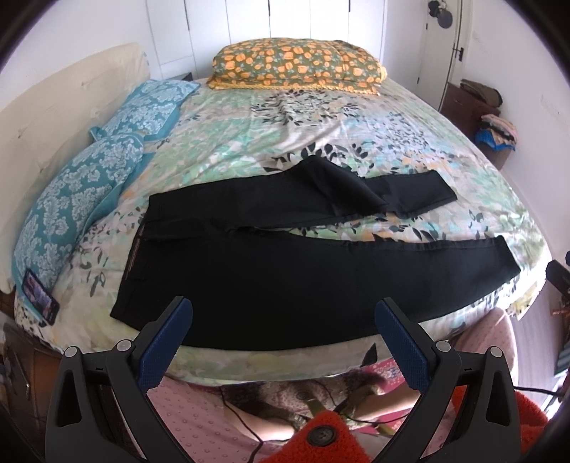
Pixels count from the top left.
The distance between the lens and the spot at 395,236 is 41.9 cm.
The estimated depth of the spot at 444,164 from the camera is 58.1 cm.
The distance from the camera to the spot at 253,150 is 64.4 cm.
The distance from the camera to the spot at 389,259 comes out to 38.3 cm.
A straight line from the spot at 421,322 to the spot at 444,164 would be 58.2 cm long.
